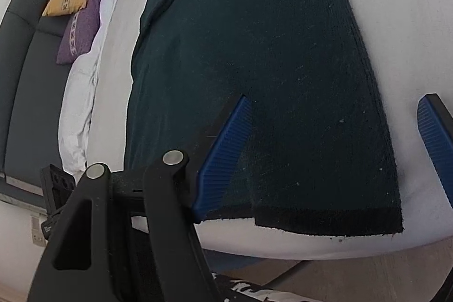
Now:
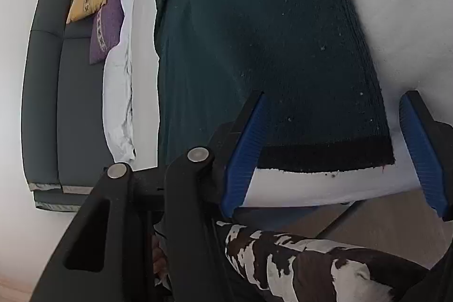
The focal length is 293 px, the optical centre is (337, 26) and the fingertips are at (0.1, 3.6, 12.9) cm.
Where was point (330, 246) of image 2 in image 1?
[296, 299]
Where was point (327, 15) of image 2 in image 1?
[350, 92]
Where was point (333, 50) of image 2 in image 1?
[351, 125]
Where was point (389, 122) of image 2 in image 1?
[401, 196]
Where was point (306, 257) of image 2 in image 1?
out of view
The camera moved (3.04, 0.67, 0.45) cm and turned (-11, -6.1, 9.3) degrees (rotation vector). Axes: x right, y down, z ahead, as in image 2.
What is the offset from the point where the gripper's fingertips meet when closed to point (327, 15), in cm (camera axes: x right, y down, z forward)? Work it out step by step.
Match in image 1: (350, 92)
Lens distortion: small
Without the rotation = (350, 92) rotated by (11, 6.1, -9.3) degrees = (387, 30)
Parallax in x = 387 − 327 = 60 px
Pixels from centre = 387 − 337 = 50 px
Depth = (focal length × move right − pixels from centre × move ahead) / parallax = (293 × 3.04 − 50 × 0.45) / 60 = (890.72 − 22.5) / 60 = 868.22 / 60 = 14.5 cm
Right of the camera = (x − centre x) × depth / focal length = (327 − 337) × 14.5 / 293 = -0.5 cm
Down from the camera = (y − centre y) × depth / focal length = (15 − 26) × 14.5 / 293 = -0.5 cm
Offset = (right, down, depth) − fingertips = (-0.5, -0.5, 14.5) − (0.1, 3.6, 12.9) = (-0.6, -4.1, 1.6) cm
Between the fingers? no
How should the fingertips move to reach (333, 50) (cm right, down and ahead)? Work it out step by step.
Match in image 1: (351, 125)
Lens distortion: small
Without the rotation = (351, 125) rotated by (11, 6.1, -9.3) degrees = (392, 61)
Parallax in x = 392 − 333 = 59 px
Pixels from centre = 392 − 337 = 55 px
Depth = (focal length × move right − pixels from centre × move ahead) / parallax = (293 × 3.04 − 55 × 0.45) / 59 = (890.72 − 24.75) / 59 = 865.97 / 59 = 14.7 cm
Right of the camera = (x − centre x) × depth / focal length = (333 − 337) × 14.7 / 293 = -0.2 cm
Down from the camera = (y − centre y) × depth / focal length = (50 − 26) × 14.7 / 293 = 1.2 cm
Offset = (right, down, depth) − fingertips = (-0.2, 1.2, 14.7) − (0.1, 3.6, 12.9) = (-0.3, -2.4, 1.8) cm
Between the fingers? no
